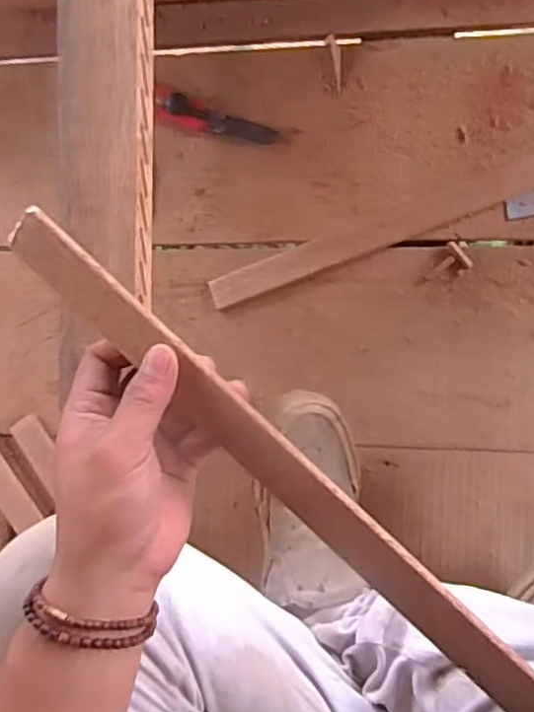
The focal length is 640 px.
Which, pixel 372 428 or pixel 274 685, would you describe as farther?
pixel 372 428

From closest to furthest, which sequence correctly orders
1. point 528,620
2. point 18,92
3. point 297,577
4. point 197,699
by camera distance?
1. point 197,699
2. point 528,620
3. point 297,577
4. point 18,92

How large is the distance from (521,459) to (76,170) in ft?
1.492

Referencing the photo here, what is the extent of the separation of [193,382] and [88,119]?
0.256 meters

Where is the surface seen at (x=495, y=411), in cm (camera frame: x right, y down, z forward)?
(21.5, 5.2, 58.7)

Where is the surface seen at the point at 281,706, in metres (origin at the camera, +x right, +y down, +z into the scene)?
(0.010, 0.233, 0.420)

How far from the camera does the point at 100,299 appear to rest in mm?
342

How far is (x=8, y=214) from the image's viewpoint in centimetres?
69.0

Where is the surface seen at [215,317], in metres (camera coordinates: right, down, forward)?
(-0.050, -0.038, 0.634)

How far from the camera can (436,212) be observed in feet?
1.940

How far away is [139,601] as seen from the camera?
33.4cm

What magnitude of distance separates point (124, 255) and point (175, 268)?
6.20 inches

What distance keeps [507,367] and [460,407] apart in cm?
5.7

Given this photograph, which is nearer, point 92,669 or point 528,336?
point 92,669

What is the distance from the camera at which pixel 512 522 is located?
0.579m

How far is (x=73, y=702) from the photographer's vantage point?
12.58 inches

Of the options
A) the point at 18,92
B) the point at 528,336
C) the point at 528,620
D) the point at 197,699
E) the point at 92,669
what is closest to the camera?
the point at 92,669

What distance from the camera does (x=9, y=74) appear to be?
675mm

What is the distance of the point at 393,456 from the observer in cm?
59.9

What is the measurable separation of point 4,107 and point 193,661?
0.578m

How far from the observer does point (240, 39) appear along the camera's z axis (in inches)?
25.22

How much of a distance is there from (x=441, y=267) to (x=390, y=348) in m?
0.089
